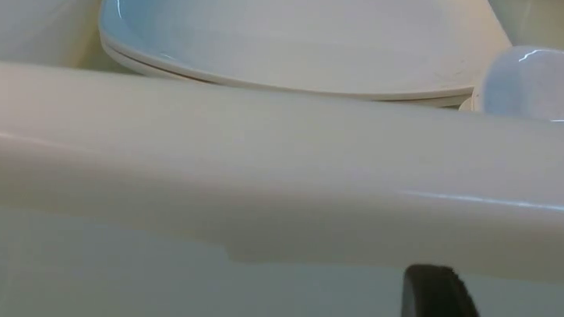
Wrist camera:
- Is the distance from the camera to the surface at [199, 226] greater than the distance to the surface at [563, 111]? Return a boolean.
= false
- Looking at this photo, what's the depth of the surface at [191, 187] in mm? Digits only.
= 125
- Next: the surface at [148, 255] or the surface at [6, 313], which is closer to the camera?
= surface at [148, 255]
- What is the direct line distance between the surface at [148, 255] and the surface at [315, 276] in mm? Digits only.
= 39
